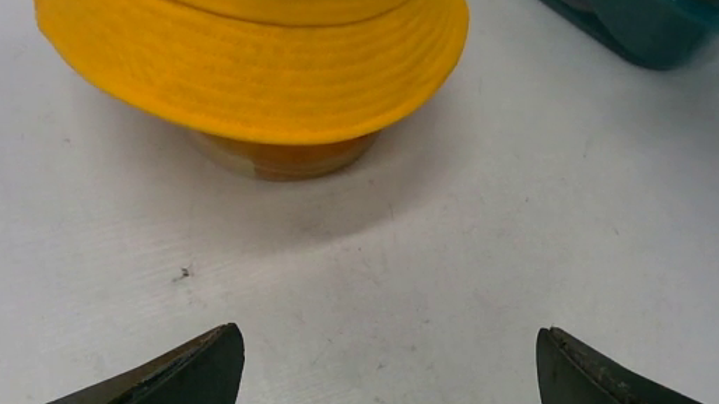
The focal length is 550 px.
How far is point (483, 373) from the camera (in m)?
0.35
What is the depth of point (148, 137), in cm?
36.8
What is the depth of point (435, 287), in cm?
36.4
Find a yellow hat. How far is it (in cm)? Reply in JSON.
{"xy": [267, 37], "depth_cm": 24.8}
